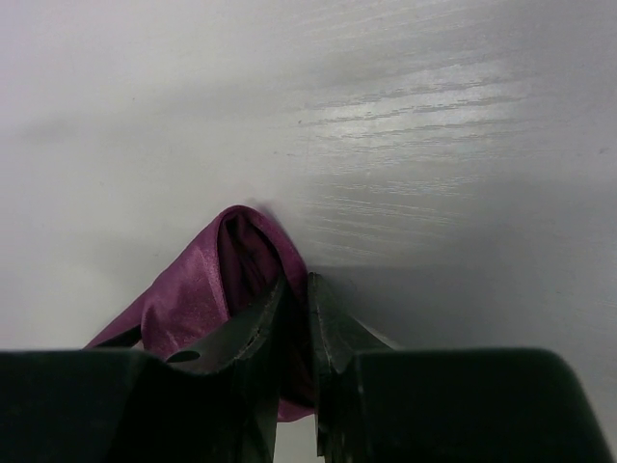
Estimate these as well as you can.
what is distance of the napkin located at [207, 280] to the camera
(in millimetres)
157 millimetres.
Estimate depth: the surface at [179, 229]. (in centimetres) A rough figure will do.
Around 19 centimetres.
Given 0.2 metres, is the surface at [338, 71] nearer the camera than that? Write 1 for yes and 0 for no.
1
